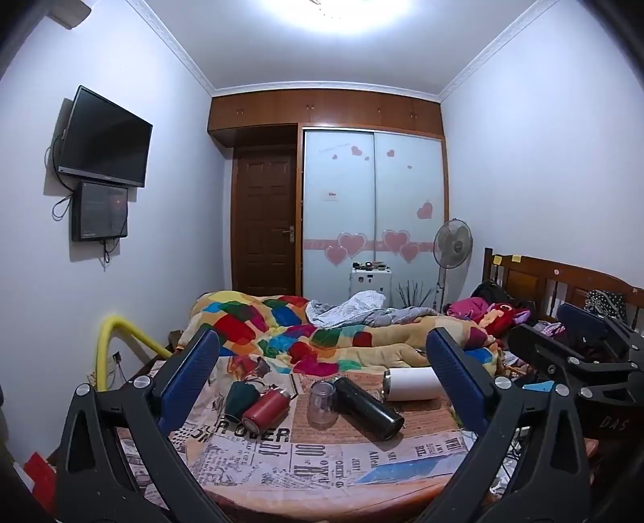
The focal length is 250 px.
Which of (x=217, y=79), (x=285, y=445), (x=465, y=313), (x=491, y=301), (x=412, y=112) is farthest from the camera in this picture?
(x=412, y=112)

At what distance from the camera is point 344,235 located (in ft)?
7.90

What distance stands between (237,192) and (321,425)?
9.739 feet

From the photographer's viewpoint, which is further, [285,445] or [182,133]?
[182,133]

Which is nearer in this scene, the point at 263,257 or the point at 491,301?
the point at 491,301

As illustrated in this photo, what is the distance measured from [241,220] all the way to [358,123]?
1810 millimetres

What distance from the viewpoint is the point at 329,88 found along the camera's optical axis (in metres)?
2.17

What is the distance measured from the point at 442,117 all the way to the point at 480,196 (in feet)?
3.83

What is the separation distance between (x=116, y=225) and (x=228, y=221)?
1.99 metres

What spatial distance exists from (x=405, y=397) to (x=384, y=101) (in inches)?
105.22

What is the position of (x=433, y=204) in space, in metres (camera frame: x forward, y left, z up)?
(2.353, -1.151, 0.564)

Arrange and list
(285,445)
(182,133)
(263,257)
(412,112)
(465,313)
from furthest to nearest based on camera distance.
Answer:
1. (263,257)
2. (412,112)
3. (182,133)
4. (465,313)
5. (285,445)

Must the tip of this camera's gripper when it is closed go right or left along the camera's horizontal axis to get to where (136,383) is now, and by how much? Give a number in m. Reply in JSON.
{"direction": "left", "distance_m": 0.068}

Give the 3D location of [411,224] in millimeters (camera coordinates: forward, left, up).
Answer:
(2378, -903, 349)

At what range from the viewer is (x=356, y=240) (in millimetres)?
2412

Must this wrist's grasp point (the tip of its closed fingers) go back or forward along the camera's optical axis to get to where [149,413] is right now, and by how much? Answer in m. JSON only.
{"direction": "back", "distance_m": 0.079}

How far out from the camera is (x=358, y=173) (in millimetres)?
2333

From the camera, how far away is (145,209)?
4.529 ft

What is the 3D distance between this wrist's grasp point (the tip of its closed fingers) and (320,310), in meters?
1.21

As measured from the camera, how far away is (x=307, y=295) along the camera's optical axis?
2467 millimetres

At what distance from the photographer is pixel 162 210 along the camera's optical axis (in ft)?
5.26

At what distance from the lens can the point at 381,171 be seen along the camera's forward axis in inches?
91.38

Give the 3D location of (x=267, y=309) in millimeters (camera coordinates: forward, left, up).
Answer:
(1206, 275, -255)

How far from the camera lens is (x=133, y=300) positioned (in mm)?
1249

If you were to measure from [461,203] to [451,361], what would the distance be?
243.9 cm

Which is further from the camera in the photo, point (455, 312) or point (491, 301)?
point (455, 312)

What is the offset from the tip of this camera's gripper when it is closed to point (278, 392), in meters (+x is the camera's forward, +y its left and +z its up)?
(0.370, 0.100, -0.269)
